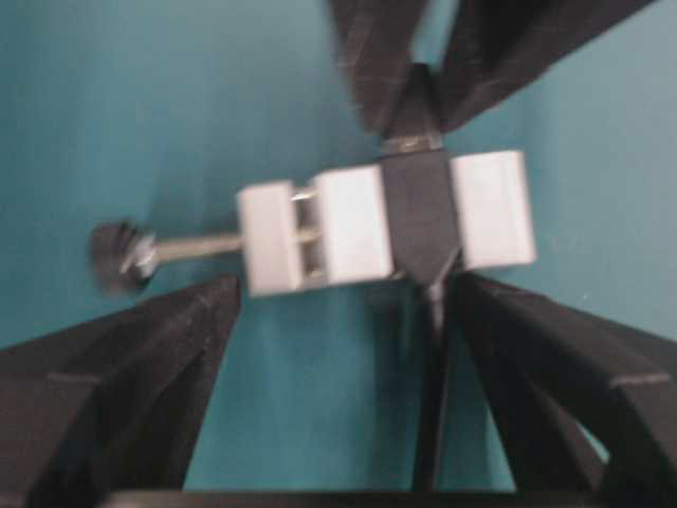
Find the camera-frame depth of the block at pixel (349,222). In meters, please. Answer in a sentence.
From the viewpoint of this photo, the block at pixel (349,222) is 0.143 m away.

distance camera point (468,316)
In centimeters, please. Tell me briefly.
Point (468,316) appears at a camera distance of 15.7 cm.

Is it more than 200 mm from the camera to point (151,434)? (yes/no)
no

